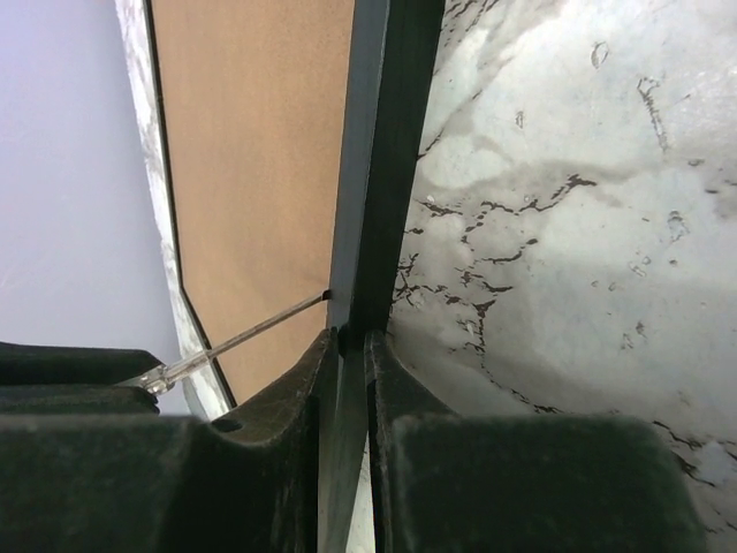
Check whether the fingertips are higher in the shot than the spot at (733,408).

Yes

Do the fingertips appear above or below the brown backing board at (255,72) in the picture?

Below

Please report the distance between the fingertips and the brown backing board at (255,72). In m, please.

About 0.127 m

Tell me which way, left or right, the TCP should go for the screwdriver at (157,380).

Left

